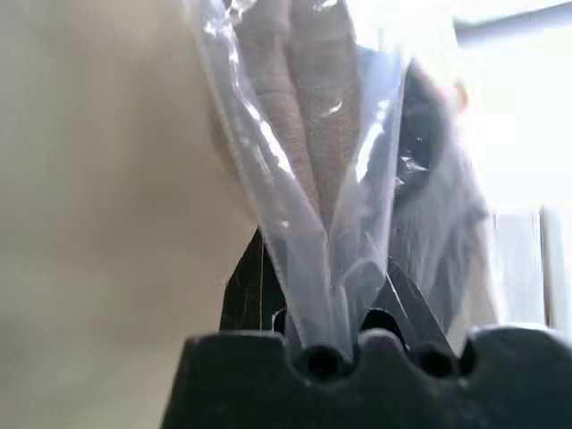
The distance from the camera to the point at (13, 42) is 88 millimetres.
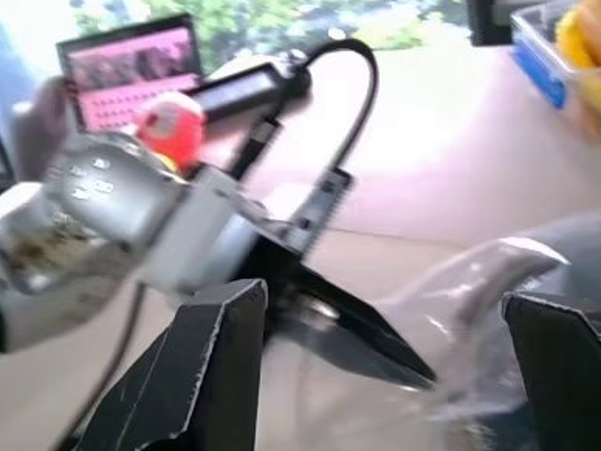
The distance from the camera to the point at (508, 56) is 665 millimetres.
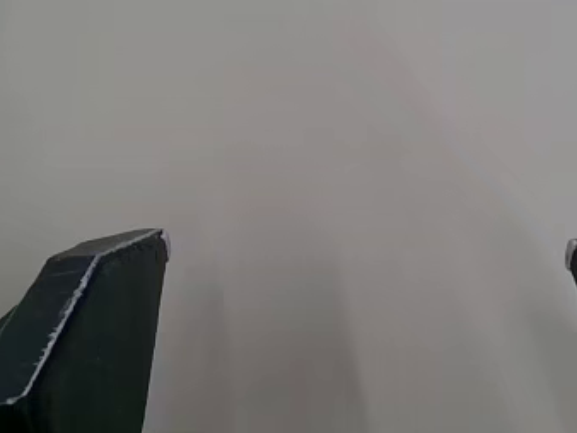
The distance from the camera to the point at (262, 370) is 112 millimetres.
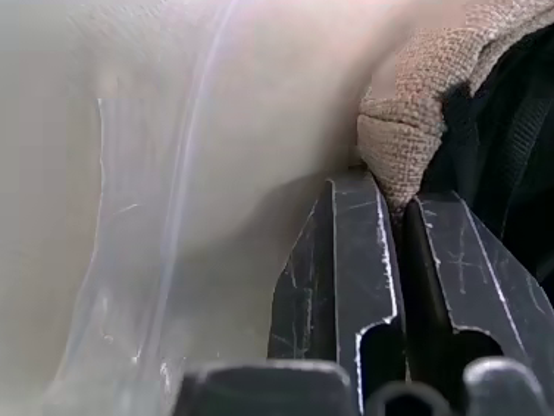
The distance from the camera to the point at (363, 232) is 74 millimetres.
